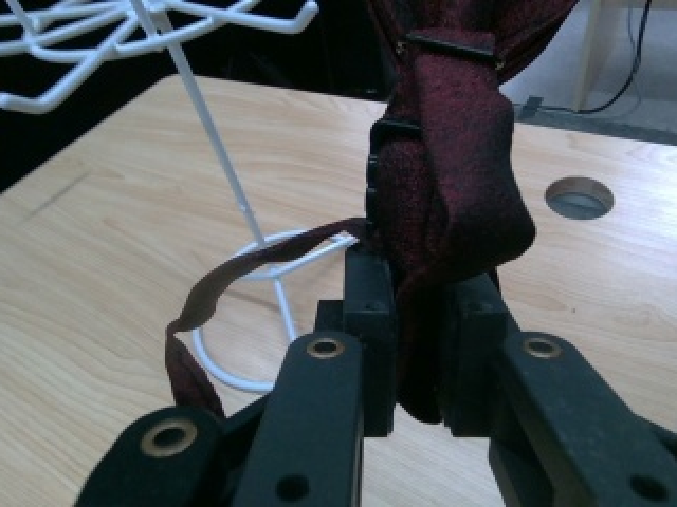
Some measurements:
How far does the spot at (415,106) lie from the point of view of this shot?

Close to 8.0 centimetres.

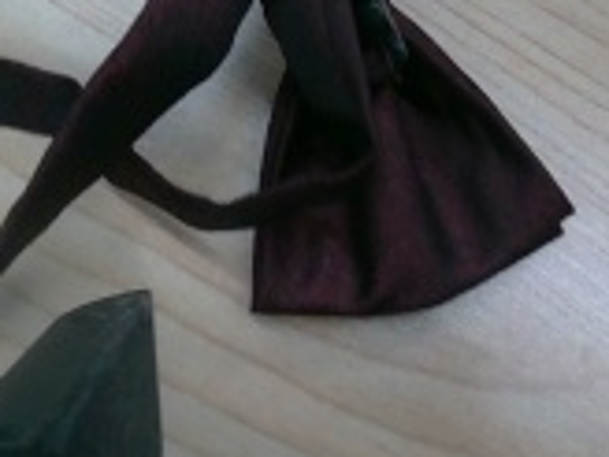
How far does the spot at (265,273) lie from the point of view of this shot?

Close to 14.9 centimetres.

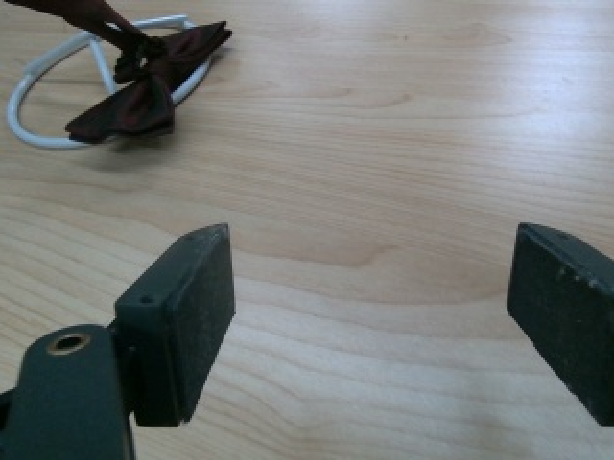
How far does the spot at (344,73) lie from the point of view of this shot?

Close to 24.3 centimetres.

